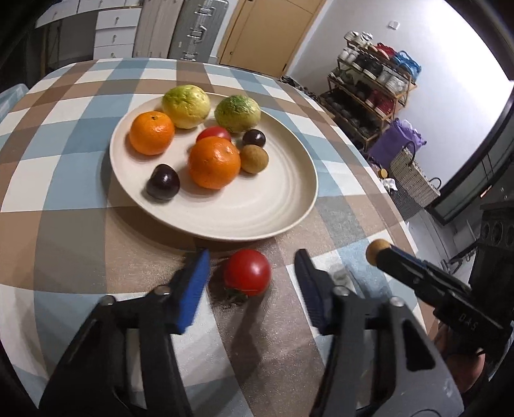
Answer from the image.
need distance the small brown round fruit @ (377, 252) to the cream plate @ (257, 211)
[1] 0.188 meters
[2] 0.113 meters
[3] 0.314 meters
2
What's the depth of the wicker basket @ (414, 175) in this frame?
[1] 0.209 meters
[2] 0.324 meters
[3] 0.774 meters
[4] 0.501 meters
3
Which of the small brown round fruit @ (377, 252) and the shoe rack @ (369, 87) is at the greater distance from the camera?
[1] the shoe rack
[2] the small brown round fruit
1
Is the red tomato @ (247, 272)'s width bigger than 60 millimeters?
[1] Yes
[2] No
2
